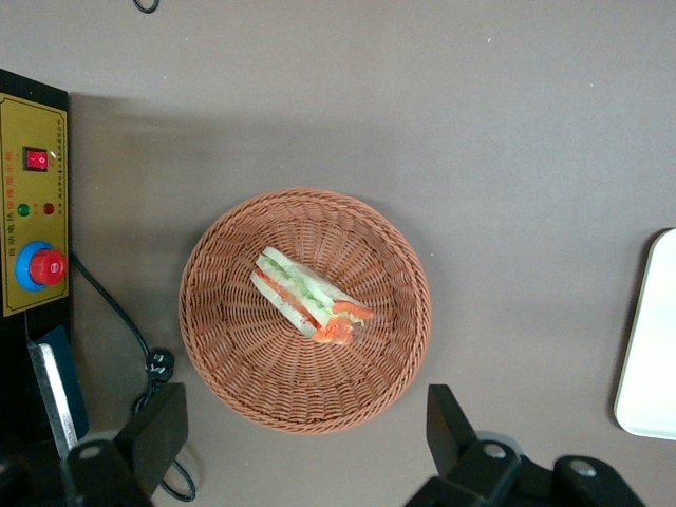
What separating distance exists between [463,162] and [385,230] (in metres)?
0.134

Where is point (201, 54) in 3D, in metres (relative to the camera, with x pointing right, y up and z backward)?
(-0.167, 0.245, -0.487)

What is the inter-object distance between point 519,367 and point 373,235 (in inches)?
10.17

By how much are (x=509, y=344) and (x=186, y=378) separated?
427 millimetres

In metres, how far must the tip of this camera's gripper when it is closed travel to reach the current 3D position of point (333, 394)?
0.374

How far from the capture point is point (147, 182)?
0.514 meters

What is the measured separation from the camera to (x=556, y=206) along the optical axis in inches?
19.18

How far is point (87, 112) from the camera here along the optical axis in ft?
1.660

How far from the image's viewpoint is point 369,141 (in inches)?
19.25

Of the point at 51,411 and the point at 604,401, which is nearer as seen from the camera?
the point at 51,411

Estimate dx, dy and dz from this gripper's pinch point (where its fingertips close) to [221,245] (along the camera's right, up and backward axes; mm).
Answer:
(-128, 68, -316)

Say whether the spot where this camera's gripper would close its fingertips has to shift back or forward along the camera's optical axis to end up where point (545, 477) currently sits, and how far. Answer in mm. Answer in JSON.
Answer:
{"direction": "back", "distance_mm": 63}

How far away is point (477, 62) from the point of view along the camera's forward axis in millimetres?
468

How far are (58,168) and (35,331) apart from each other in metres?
0.194

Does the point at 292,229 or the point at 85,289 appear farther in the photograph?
the point at 85,289

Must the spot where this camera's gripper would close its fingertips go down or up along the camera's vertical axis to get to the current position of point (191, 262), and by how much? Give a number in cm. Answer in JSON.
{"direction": "up", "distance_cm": 4.8}

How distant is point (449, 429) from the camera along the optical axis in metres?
0.116

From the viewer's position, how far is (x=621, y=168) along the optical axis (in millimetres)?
476

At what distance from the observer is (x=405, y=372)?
469 mm

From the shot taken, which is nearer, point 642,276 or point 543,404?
point 642,276

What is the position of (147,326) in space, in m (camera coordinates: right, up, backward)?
(-0.258, -0.091, -0.544)

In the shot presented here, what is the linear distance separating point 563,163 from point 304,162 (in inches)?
12.06

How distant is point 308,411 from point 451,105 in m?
0.407

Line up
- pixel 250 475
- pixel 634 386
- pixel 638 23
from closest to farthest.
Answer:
pixel 638 23, pixel 634 386, pixel 250 475

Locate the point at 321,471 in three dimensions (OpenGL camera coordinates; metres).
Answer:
(-0.027, -0.293, -0.562)

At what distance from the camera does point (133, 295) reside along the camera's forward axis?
538mm

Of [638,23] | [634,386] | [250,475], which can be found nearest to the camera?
[638,23]
